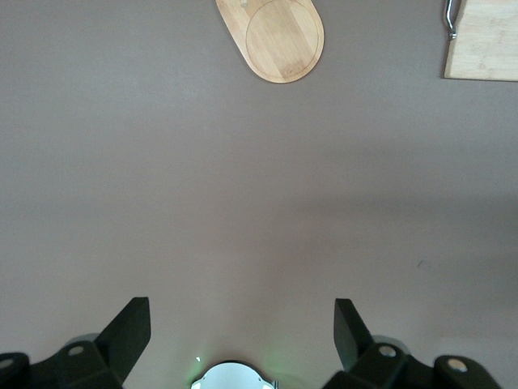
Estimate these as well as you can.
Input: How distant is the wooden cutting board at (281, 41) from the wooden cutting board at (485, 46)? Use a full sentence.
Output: Measured point to point, the wooden cutting board at (485, 46) and the wooden cutting board at (281, 41) are 332 millimetres apart.
